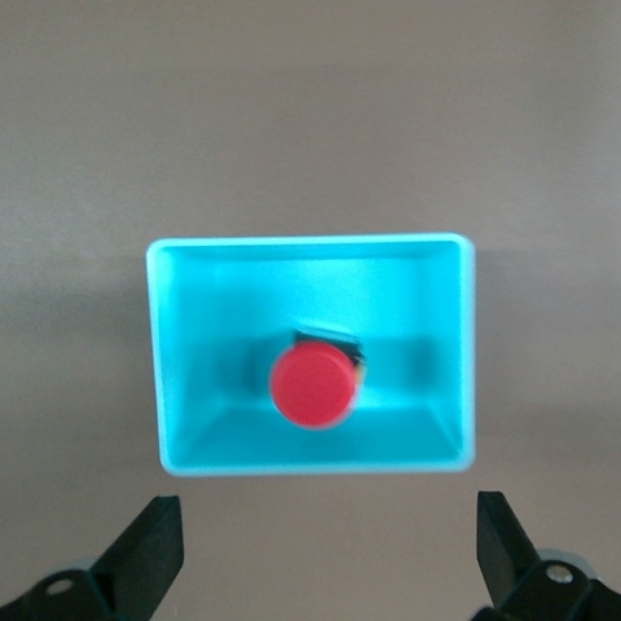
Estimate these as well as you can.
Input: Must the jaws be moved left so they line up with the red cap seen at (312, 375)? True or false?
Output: True
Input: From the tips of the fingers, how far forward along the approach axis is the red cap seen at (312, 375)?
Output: Approx. 2.3 inches
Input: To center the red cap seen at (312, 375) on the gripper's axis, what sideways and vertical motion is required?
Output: Left: 0.5 inches / up: 1.2 inches
